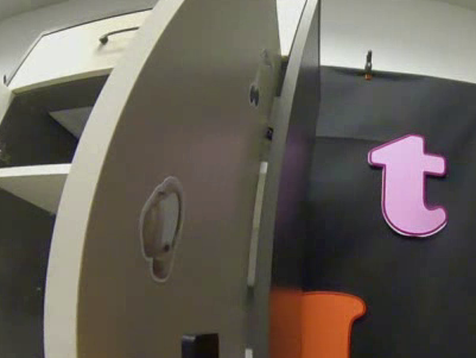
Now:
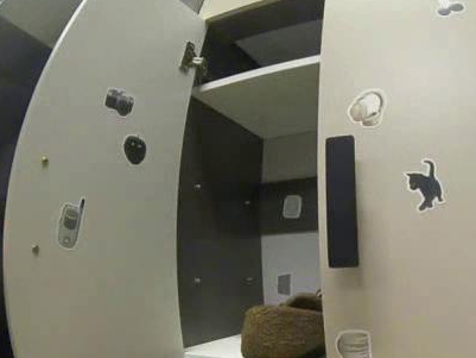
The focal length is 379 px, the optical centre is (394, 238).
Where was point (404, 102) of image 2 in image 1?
hidden
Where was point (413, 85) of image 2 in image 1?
hidden
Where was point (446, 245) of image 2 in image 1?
out of view
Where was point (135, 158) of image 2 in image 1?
out of view
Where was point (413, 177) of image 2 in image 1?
hidden
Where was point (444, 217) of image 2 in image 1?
out of view
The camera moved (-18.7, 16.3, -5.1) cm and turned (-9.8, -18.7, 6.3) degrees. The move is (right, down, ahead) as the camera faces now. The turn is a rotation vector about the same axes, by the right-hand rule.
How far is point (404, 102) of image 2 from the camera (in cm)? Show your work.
Match in image 1: hidden, so can't triangulate
Estimated depth ≈ 41.4 cm
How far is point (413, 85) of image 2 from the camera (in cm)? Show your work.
Match in image 1: hidden, so can't triangulate
Estimated depth ≈ 41.4 cm
